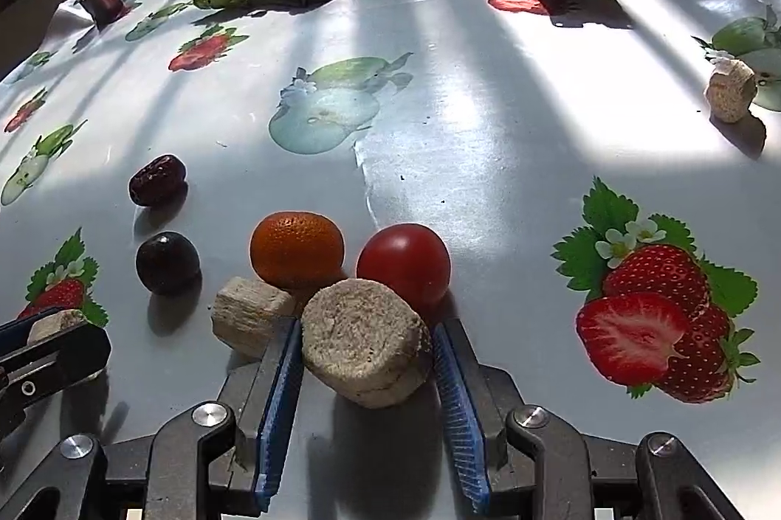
Query: Given the red tomato at pixel [406, 259] and the beige chunk at pixel [365, 341], return the one closer to the camera.
Result: the beige chunk
Query: Give me the width of the beige chunk at pixel [365, 341], please.
Result: 1.4 inches
